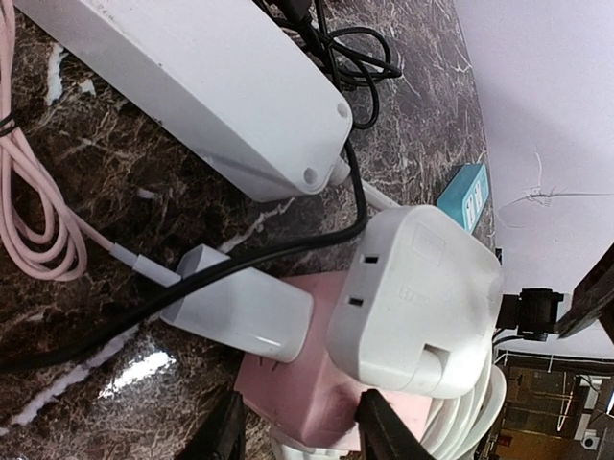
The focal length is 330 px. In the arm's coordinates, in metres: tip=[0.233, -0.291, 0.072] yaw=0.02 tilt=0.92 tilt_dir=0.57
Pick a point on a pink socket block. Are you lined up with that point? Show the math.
Pink socket block: at (305, 397)
Spot straight below the gripper: (306, 406)
Gap right in the image ≈ -0.002 m
Gap up in the image ≈ 0.004 m
Image right, in the arm's axes = (cos(yaw), sin(yaw)) = (cos(0.02), sin(0.02)) = (1.000, 0.020)
Image up, in the arm's axes = (-sin(yaw), cos(yaw)) = (-0.020, 1.000)
Move = gap right × image right + gap up × image up = -0.002 × (1.000, 0.020) + 0.004 × (-0.020, 1.000) = (-0.002, 0.004) m
New position = tip + move = (0.233, -0.291) + (-0.002, 0.004) = (0.231, -0.287) m
Distance to move = √((-0.002)² + 0.004²) = 0.004 m
Lined up (within 0.02 m)? 0.004 < 0.02, so yes
